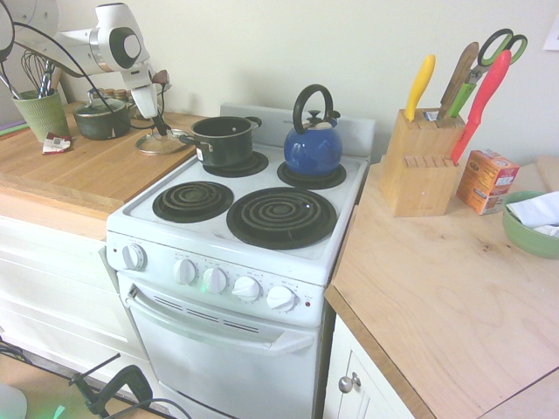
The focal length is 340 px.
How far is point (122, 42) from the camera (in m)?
0.747
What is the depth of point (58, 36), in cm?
73.4
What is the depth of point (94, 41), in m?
0.733
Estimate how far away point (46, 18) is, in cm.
54.8
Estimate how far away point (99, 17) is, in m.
0.762
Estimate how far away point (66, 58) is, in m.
0.749
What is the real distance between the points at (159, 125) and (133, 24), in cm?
26.4
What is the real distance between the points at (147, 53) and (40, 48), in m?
0.250
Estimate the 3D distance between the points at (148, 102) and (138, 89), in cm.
3.7
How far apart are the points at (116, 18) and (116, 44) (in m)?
0.078
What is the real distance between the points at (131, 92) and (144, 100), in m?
0.035
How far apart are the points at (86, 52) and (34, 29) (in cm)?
20.7
